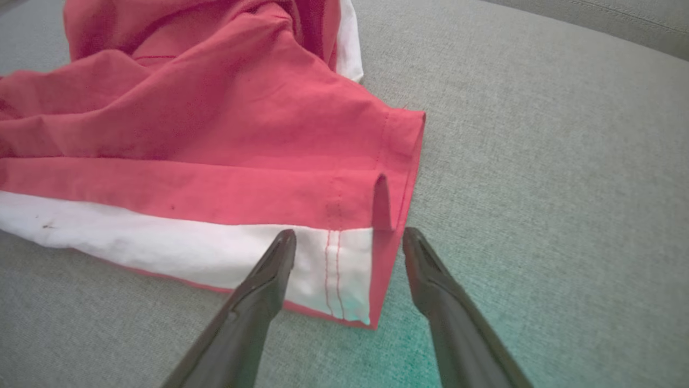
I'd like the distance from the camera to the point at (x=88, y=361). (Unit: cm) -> 12.7 cm
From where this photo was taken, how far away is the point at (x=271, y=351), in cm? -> 11.9 cm
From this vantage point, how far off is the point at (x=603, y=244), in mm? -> 127 mm
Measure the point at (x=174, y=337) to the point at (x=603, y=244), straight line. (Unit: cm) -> 21.5 cm
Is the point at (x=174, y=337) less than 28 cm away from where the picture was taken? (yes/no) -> Yes
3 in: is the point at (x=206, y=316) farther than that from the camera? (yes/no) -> Yes
